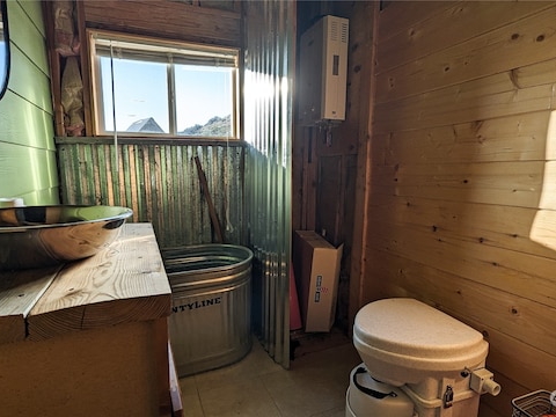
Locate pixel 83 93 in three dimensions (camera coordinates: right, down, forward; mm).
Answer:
(-1277, -756, 1870)

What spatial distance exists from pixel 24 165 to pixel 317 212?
193 centimetres

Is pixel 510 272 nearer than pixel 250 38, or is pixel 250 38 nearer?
pixel 510 272

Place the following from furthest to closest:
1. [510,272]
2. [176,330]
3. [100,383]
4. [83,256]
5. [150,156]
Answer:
[150,156], [176,330], [510,272], [83,256], [100,383]

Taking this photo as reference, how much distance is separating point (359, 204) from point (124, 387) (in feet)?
5.72

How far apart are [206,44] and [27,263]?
204cm

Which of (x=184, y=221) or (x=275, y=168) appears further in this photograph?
(x=184, y=221)

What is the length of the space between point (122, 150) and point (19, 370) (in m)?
1.79

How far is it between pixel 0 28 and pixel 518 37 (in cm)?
189

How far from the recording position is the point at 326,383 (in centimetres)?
170

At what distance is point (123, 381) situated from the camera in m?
0.51

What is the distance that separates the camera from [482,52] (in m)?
1.33

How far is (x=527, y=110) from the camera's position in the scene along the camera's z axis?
1202mm

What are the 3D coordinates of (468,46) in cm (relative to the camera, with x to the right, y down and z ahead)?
(83, -71, 138)

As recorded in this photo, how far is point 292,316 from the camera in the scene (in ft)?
7.02

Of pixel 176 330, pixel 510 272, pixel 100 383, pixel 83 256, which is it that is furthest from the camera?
pixel 176 330

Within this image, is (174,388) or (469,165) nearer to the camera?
(174,388)

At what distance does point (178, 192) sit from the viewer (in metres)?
2.12

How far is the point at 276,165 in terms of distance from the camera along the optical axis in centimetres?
179

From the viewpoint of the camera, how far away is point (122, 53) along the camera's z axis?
1980 mm

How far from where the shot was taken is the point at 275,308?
1.88 m

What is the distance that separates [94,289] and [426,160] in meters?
1.57

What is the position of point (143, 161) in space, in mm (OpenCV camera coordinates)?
(-944, -326, 2011)
